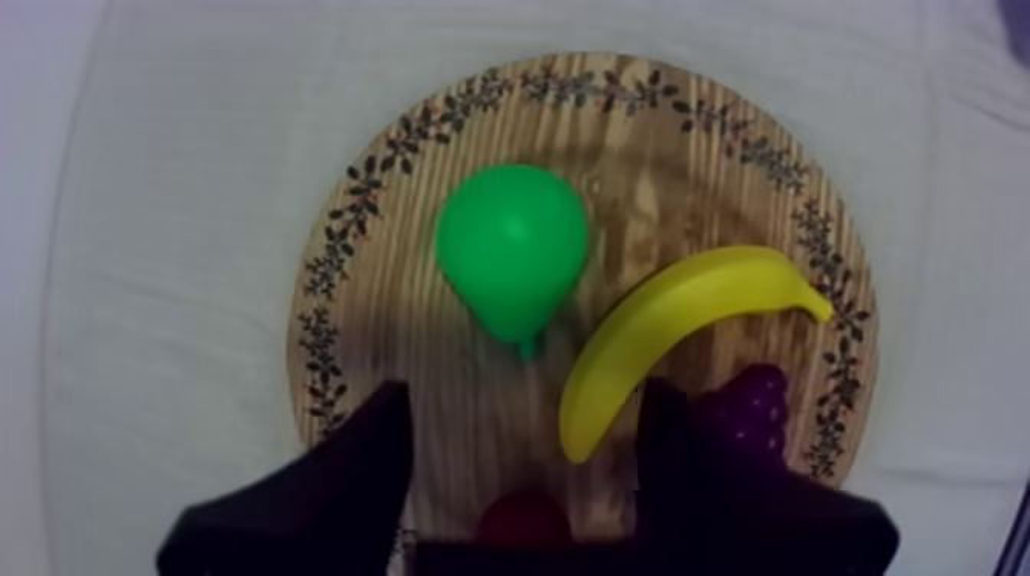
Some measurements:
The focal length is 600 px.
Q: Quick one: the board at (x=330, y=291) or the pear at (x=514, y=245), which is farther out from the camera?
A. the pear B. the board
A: B
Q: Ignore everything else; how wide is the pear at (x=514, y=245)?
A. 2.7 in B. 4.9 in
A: A
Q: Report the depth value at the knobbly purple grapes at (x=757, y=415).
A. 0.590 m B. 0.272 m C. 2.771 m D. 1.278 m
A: B
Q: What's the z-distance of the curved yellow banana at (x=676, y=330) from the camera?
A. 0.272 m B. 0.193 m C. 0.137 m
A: A
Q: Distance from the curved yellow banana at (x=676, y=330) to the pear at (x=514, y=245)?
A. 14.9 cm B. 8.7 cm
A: B
